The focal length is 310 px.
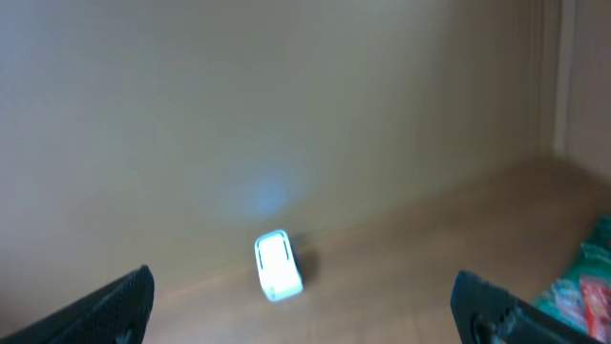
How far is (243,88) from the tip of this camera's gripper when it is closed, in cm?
58.8

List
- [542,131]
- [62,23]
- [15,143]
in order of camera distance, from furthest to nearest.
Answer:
1. [542,131]
2. [15,143]
3. [62,23]

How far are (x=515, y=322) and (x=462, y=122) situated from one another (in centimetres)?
74.5

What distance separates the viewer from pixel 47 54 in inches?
22.38

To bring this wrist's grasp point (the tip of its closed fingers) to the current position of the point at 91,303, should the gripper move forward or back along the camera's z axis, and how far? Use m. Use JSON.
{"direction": "back", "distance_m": 0.025}

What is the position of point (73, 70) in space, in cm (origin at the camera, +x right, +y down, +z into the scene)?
(-43.8, -19.2, 58.5)

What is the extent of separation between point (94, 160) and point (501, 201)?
3.046 feet

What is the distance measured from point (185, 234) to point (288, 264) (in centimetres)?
29.0

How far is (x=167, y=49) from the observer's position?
58.4 cm

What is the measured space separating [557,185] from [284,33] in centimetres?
68.6

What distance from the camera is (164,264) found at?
0.843 metres

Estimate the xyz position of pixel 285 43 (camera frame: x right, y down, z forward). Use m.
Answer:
(-0.032, -0.246, 0.599)

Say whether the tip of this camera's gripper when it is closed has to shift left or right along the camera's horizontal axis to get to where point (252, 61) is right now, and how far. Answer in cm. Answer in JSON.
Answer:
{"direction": "left", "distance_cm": 9.9}

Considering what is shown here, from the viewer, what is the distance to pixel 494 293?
7.5 centimetres

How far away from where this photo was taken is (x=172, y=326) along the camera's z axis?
778mm

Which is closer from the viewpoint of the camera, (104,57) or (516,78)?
(104,57)

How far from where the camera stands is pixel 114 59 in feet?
1.913

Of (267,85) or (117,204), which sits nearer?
(267,85)

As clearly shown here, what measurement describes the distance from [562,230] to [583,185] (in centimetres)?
14.7

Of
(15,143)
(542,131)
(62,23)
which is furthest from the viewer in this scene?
(542,131)

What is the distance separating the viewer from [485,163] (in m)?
0.784

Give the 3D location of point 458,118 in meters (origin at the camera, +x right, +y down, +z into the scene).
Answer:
(0.361, -0.122, 0.714)

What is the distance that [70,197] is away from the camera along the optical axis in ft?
2.354

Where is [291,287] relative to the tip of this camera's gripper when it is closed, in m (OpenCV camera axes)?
(-0.025, 0.231, 0.612)

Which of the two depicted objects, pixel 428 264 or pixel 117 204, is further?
pixel 117 204

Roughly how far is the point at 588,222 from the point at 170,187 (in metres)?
0.883

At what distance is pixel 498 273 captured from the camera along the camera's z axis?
1.910ft
